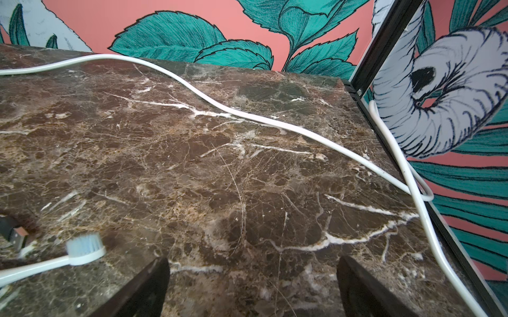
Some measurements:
how far is the toothbrush in front of gripper along the direction its pointing
3.6 centimetres.
